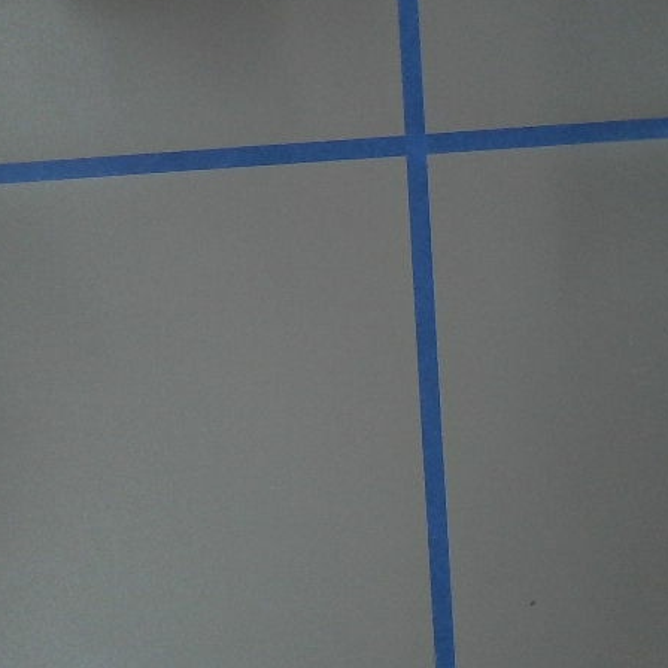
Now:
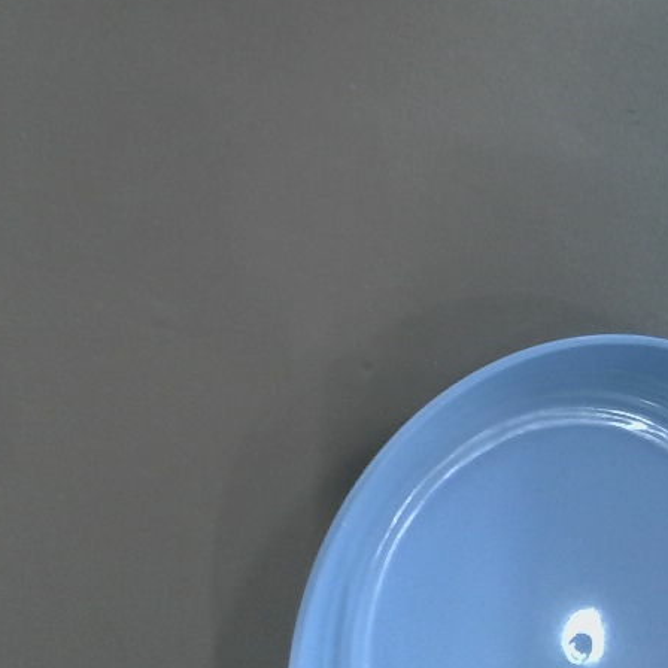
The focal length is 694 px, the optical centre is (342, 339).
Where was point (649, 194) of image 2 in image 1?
out of view
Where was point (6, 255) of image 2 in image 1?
[597, 398]
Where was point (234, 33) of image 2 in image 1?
out of view
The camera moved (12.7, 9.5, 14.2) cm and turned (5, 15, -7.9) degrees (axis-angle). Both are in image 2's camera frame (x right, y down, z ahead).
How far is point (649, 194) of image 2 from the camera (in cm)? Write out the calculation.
In image 1: out of view, so can't triangulate
Depth: about 26.1 cm
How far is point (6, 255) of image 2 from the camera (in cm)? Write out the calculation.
In image 1: (597, 398)
Lens distortion: small
With the camera's turn undone = (597, 398) rotated by (-5, -15, 7.9) degrees = (393, 476)
Parallax in x = 393 - 6 = 387 px
Pixels from centre = 393 - 342 = 51 px
Depth = (focal length * move right - pixels from centre * move ahead) / parallax = (694 * 12.7 - 51 * 14.2) / 387 = (8813.8 - 724.2) / 387 = 8089.6 / 387 = 20.9 cm
